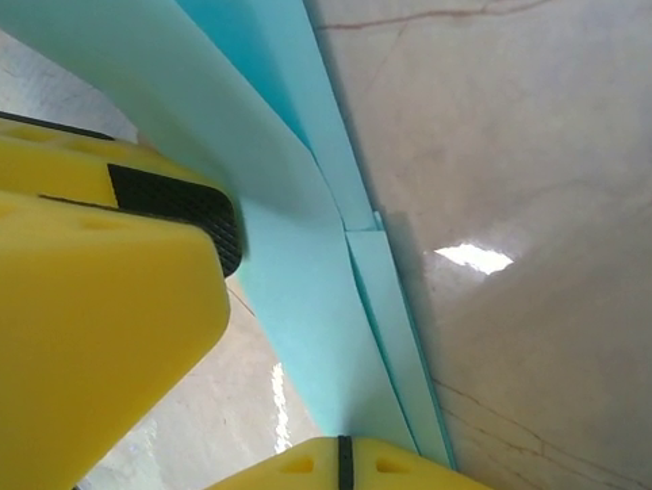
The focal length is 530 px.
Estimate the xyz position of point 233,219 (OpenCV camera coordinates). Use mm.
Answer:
(-16, -4, 96)

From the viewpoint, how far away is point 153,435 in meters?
0.18

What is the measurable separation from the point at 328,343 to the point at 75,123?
0.298 ft

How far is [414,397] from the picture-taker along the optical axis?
0.08m

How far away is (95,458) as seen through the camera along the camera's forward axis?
0.06 metres

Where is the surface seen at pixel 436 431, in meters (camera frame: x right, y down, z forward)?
(0.016, 0.028, 0.078)

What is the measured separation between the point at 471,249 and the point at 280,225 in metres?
0.03

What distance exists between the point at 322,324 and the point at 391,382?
15 mm

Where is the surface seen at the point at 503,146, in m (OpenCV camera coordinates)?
(0.019, -0.011, 0.058)

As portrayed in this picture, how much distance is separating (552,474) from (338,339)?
36 millimetres

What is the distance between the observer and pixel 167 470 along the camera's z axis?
0.583ft

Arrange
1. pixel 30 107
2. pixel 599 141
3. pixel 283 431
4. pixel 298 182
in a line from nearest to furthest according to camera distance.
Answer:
1. pixel 599 141
2. pixel 298 182
3. pixel 283 431
4. pixel 30 107

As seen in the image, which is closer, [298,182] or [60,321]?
[60,321]

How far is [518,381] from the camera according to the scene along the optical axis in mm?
66

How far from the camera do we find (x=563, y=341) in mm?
60

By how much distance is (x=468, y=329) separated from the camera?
0.07 m

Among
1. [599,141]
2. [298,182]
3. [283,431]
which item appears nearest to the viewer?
[599,141]

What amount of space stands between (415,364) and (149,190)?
0.177 feet

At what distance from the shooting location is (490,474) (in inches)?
2.94

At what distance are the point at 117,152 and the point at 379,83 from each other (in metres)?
0.06

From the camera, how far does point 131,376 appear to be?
61 mm

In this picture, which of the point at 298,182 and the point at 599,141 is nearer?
the point at 599,141

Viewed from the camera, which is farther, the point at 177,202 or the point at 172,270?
the point at 177,202
